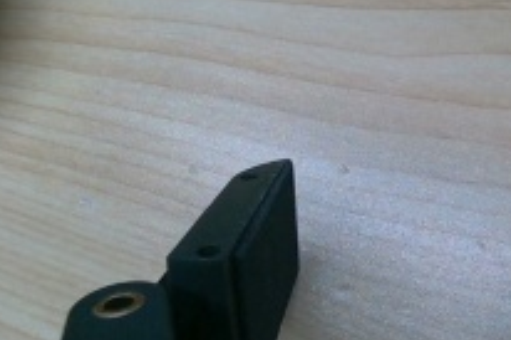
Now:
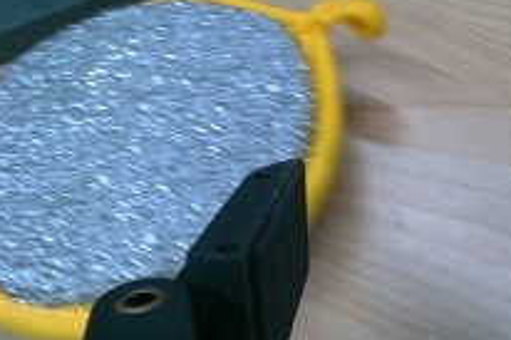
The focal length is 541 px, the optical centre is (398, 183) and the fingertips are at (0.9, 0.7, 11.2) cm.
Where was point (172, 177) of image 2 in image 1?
out of view
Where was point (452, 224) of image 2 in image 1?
[141, 57]
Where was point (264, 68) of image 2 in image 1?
out of view
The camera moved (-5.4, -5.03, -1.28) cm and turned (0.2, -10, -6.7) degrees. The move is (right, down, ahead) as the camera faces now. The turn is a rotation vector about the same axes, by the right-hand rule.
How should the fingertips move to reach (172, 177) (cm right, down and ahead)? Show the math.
Same point in image 1: out of view, so can't triangulate
Depth by eye ≈ 13.9 cm
Right of the camera = (x - centre x) * depth / focal length = (172 - 398) * 13.9 / 541 = -5.8 cm
Down from the camera = (y - centre y) * depth / focal length = (177 - 183) * 13.9 / 541 = -0.2 cm
From the fingertips = (right, down, depth) - fingertips = (-5.8, -0.2, 13.9) - (0.9, 0.7, 11.2) = (-6.7, -0.9, 2.7) cm
If I closed now, would that point be between the fingertips? no
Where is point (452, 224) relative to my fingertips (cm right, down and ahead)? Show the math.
Same point in image 1: (141, 57)
Lens distortion: small
With the camera's turn undone = (141, 57) rotated by (-0.2, 10, 6.7) degrees = (264, 45)
Shift in x = 264 - 452 = -188 px
Pixels from centre = 264 - 398 = -134 px
Depth = (focal length * move right - pixels from centre * move ahead) / shift = (541 * (-5.4) - (-134) * (-1.28)) / (-188) = (-2921.4 - 171.52) / (-188) = -3092.92 / (-188) = 16.5 cm
Right of the camera = (x - centre x) * depth / focal length = (452 - 398) * 16.5 / 541 = 1.6 cm
Down from the camera = (y - centre y) * depth / focal length = (224 - 183) * 16.5 / 541 = 1.3 cm
From the fingertips = (right, down, depth) - fingertips = (1.6, 1.3, 16.5) - (0.9, 0.7, 11.2) = (0.7, 0.6, 5.3) cm
If I closed now, would that point be between the fingertips? no
